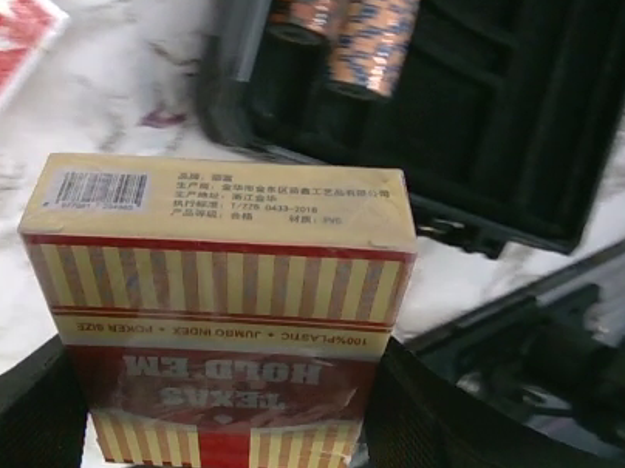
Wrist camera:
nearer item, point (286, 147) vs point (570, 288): point (286, 147)
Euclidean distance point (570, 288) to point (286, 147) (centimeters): 42.2
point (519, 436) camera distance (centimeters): 8.3
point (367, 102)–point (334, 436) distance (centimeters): 24.2
